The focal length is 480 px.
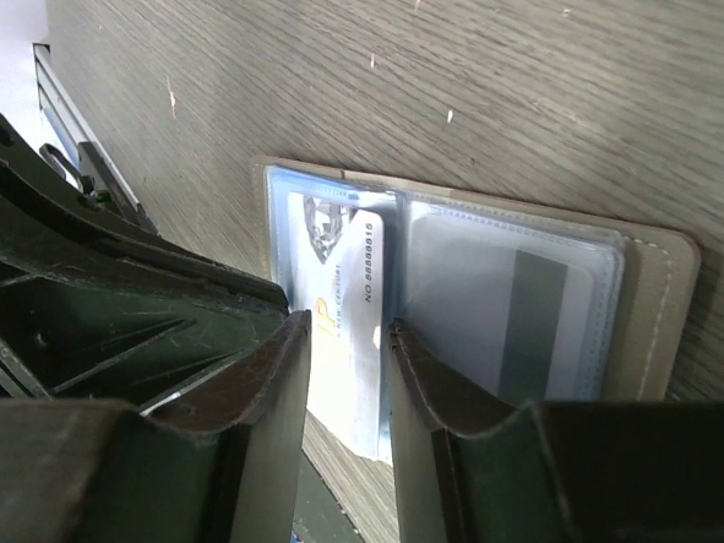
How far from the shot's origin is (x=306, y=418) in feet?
0.725

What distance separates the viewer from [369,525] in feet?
0.656

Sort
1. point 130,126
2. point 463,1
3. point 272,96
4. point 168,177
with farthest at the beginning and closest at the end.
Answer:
point 130,126
point 168,177
point 272,96
point 463,1

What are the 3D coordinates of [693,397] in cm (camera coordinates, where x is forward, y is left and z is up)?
(9.7, -6.7, -2.5)

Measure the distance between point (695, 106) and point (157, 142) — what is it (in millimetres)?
286

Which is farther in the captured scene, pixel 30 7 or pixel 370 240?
pixel 30 7

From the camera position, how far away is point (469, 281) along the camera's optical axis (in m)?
0.126

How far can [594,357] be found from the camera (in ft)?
0.353

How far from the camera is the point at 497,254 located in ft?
0.390

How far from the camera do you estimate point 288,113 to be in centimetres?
18.2

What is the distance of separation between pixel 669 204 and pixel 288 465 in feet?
0.302

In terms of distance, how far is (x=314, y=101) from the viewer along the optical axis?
169mm

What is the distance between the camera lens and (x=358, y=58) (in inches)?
5.84

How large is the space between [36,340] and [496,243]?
139mm

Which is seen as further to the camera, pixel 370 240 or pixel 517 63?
pixel 370 240

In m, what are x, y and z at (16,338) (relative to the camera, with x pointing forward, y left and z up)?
(0.138, 0.102, -0.020)

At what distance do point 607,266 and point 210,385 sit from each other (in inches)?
3.34

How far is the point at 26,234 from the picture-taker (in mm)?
133

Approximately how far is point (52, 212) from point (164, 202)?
162 mm

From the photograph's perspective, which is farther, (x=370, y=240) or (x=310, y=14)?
(x=310, y=14)

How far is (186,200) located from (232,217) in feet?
0.188

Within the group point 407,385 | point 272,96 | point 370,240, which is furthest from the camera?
point 272,96

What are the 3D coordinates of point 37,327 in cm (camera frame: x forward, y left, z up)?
(14.6, 10.1, -1.7)
